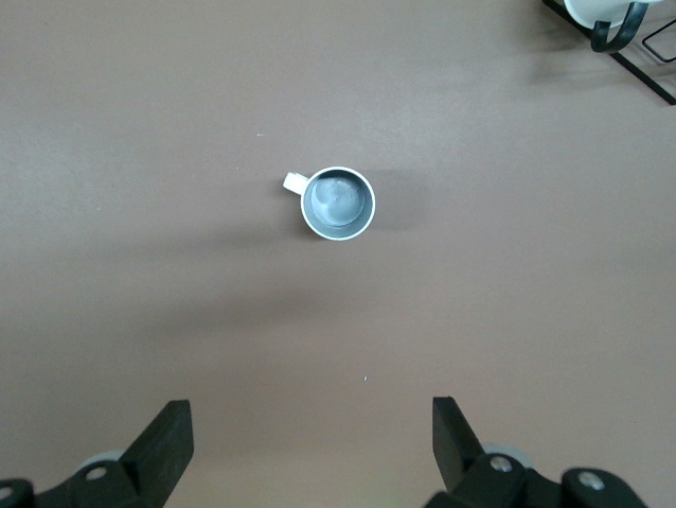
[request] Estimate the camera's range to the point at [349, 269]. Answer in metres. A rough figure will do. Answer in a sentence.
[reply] The z-distance from the camera to the point at [349, 269] is 0.57 metres.
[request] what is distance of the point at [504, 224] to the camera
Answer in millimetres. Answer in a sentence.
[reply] From the lens, the point at [504, 224] is about 555 millimetres away.
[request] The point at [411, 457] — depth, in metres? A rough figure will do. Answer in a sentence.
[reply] The point at [411, 457] is at a depth of 0.63 metres.
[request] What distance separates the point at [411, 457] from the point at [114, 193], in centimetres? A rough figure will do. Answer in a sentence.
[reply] The straight-line distance between the point at [411, 457] and the point at [114, 193] is 58 centimetres.
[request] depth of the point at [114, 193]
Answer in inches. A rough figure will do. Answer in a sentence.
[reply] Looking through the camera, the point at [114, 193] is about 22 inches away.
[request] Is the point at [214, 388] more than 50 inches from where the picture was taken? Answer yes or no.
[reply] No
